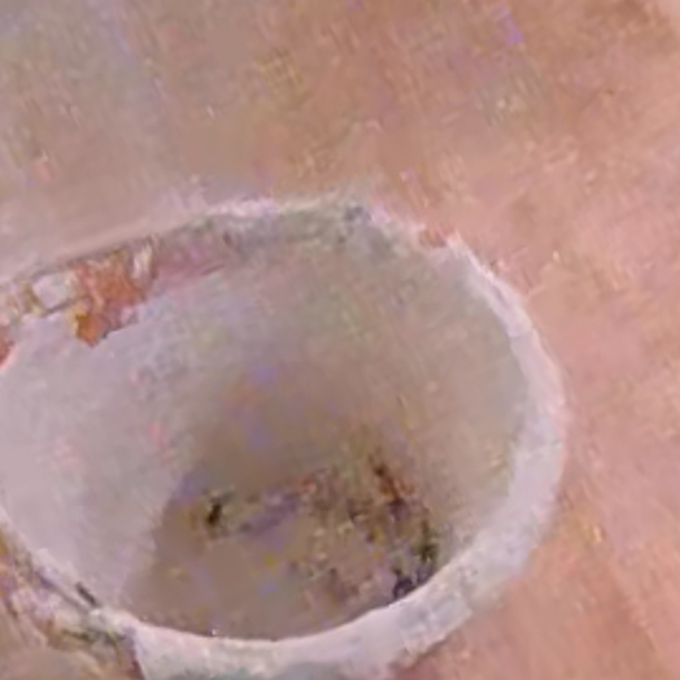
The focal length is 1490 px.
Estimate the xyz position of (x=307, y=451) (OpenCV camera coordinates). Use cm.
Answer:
(-1.6, 5.5, 74.4)

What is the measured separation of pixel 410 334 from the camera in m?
0.71

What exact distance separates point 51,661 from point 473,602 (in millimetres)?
156

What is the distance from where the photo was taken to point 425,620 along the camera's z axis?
0.54 meters

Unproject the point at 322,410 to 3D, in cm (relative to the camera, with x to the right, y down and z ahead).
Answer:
(-0.9, 3.5, 73.4)

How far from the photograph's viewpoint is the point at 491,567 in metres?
0.55

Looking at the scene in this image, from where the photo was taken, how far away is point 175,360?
0.71m

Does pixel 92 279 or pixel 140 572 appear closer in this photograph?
pixel 92 279

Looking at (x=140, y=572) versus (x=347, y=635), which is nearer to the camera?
(x=347, y=635)

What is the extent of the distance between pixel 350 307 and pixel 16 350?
0.15 meters

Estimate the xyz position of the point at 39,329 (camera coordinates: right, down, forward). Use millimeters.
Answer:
(-134, -5, 670)

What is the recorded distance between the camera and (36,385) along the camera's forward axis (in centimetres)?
68.5

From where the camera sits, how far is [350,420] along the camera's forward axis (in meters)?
0.74

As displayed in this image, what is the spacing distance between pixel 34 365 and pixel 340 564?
0.20m

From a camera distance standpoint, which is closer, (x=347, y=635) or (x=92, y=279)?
(x=347, y=635)

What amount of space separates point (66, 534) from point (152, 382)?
0.297ft

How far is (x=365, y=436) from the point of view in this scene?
2.434 feet

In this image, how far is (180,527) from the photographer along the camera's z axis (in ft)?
2.46

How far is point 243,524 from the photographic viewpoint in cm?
75.7

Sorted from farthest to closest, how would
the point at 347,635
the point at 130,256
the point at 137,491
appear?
1. the point at 137,491
2. the point at 130,256
3. the point at 347,635

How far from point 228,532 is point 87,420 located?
0.10 m

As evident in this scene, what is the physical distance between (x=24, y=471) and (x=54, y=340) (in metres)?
0.07

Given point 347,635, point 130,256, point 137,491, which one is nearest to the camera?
point 347,635
